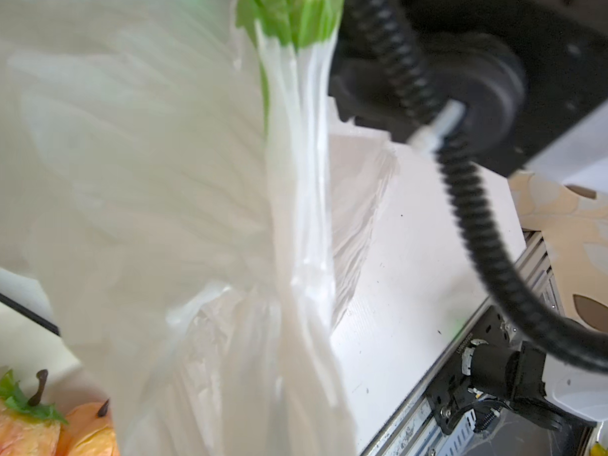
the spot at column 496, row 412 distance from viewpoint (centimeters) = 51.3
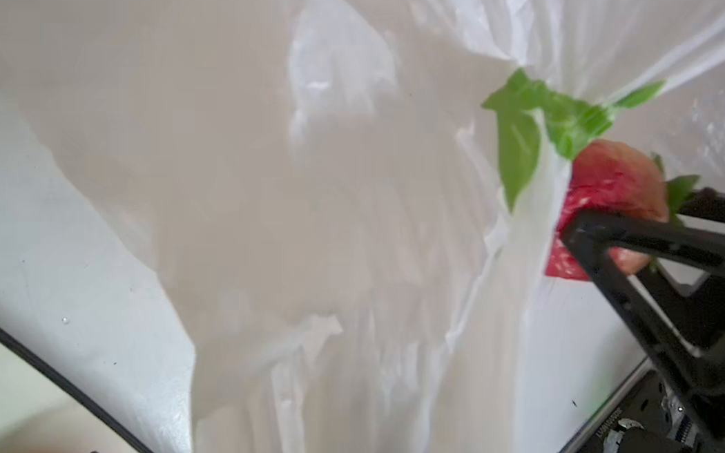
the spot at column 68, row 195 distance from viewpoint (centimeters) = 22.9
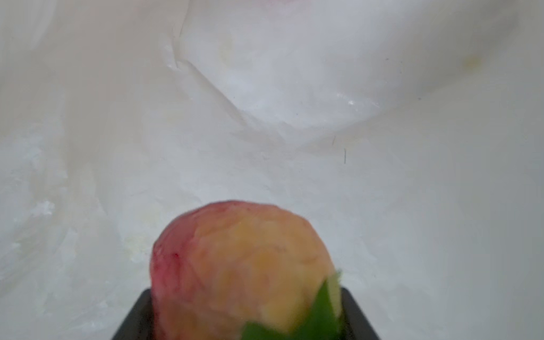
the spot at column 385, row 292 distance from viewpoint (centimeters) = 24.0
